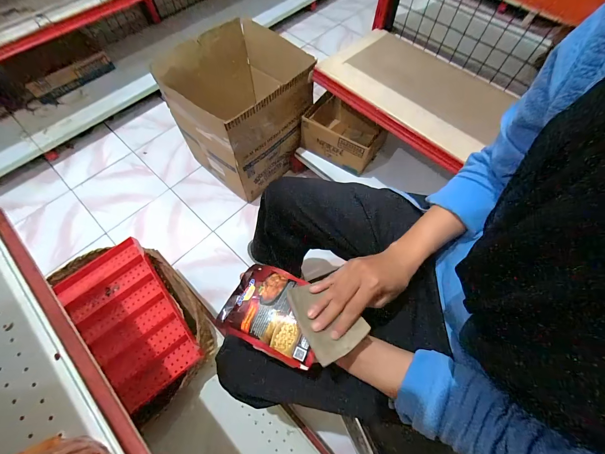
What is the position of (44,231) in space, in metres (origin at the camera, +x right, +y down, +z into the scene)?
(-1.012, 0.016, 1.042)

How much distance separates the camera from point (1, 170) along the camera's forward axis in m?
1.070

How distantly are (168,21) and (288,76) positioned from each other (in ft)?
3.422

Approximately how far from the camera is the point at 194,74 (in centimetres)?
103.6

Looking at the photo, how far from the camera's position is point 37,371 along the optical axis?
1.139 ft

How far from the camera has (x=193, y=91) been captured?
110.5 centimetres

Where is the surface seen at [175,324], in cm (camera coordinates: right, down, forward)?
(-30.7, 23.6, 64.1)

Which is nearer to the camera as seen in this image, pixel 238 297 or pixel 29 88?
pixel 238 297

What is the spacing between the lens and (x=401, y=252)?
36.3 cm

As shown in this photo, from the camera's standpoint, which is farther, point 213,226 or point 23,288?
point 213,226

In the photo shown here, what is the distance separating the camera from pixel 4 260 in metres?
0.406

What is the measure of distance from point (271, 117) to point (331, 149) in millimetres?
251

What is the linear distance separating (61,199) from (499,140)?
58.77 inches

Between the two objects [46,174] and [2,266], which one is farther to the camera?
[46,174]

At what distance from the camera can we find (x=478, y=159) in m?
0.387

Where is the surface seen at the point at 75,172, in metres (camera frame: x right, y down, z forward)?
(-1.013, -0.243, 1.185)

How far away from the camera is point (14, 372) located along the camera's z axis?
0.347 metres

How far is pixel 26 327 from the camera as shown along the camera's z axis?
369 mm

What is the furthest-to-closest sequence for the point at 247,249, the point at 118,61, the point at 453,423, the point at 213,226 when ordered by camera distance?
the point at 118,61 > the point at 213,226 > the point at 247,249 > the point at 453,423

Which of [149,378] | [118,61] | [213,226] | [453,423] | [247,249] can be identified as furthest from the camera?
[118,61]

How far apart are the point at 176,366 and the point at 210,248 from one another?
47.7 centimetres

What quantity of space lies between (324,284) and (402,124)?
0.586 m

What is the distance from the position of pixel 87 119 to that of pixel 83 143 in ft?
0.373
